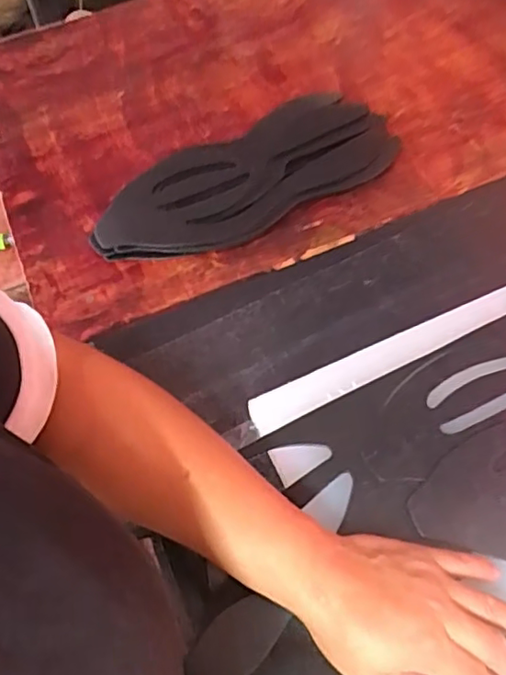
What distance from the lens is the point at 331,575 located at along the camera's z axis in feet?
1.14

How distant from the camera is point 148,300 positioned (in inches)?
20.53

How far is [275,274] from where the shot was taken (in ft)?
1.72

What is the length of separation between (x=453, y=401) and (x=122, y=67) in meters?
0.49

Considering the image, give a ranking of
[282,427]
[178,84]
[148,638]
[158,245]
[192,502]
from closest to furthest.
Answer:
[148,638] < [192,502] < [282,427] < [158,245] < [178,84]

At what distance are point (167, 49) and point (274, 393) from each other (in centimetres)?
43.9

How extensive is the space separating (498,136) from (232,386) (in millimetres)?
362

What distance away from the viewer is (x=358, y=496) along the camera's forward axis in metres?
0.41

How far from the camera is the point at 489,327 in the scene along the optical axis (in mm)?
462

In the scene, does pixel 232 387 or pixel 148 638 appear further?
pixel 232 387

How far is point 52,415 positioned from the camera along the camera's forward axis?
1.004 feet

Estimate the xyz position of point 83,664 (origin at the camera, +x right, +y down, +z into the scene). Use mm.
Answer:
(-55, 105, 193)

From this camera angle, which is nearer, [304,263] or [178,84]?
[304,263]

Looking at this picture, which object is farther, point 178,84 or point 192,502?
point 178,84

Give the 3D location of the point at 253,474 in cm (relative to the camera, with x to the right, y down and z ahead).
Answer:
(0.0, 8.1, 35.8)

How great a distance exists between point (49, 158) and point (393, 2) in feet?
1.39

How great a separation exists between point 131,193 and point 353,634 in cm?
39.4

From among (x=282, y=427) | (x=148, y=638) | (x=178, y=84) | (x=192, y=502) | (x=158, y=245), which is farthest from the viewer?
(x=178, y=84)

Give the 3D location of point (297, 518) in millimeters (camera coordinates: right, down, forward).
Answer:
(26, 107, 359)

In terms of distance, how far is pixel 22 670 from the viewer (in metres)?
0.17

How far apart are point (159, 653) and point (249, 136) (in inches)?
18.36

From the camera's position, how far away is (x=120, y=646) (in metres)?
0.21

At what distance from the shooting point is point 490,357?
45.1cm
